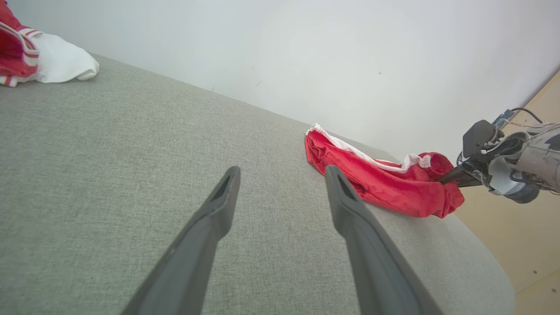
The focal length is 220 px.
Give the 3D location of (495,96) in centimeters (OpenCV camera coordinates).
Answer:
(101.1, -25.8, 95.2)

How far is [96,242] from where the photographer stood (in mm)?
137

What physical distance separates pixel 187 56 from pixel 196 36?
5.6 centimetres

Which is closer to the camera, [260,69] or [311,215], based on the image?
[311,215]

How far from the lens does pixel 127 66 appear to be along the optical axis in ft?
1.15

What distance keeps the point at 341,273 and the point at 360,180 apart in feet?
0.54

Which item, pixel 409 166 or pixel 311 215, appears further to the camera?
pixel 409 166

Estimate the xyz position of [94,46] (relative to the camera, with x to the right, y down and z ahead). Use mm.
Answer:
(-446, -255, 501)

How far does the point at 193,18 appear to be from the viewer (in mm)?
524

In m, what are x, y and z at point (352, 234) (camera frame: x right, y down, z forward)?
(0.025, 0.028, 0.073)

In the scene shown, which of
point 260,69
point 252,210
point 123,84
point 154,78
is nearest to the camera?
point 252,210

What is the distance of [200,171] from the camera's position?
0.22 m

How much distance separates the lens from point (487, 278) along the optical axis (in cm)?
33.0

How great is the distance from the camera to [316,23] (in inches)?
23.75

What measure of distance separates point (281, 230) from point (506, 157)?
313mm

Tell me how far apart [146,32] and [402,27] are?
29.26 inches

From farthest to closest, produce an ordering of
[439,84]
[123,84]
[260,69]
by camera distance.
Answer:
[439,84] → [260,69] → [123,84]

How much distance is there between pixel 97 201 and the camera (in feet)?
0.51

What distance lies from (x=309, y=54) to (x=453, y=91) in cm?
67.1

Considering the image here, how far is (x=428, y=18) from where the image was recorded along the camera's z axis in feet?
2.22

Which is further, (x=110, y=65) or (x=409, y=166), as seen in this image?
(x=409, y=166)

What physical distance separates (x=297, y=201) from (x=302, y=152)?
0.11 meters

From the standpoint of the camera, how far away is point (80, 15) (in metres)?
0.46
